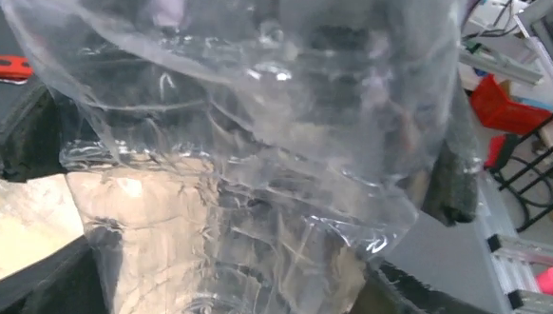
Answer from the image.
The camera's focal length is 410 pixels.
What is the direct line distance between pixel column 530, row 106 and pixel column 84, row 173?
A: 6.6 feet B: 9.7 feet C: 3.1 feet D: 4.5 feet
B

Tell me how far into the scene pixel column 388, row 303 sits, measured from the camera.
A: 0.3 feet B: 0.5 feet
A

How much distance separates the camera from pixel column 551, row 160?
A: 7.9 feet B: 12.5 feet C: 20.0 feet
A

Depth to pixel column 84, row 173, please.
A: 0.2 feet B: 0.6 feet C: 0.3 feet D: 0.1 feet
C

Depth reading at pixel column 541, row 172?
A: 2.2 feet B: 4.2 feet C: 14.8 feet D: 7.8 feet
D

